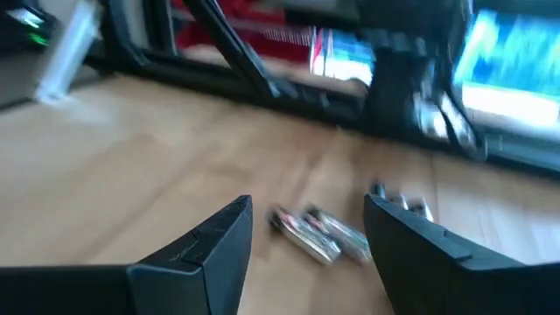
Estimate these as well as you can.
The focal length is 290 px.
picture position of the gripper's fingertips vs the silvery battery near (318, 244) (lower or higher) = Higher.
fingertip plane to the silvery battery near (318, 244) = 4.5 centimeters.
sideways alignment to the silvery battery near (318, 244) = Right by 0.9 centimeters.
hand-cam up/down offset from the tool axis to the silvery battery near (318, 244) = Down by 5.3 centimeters.
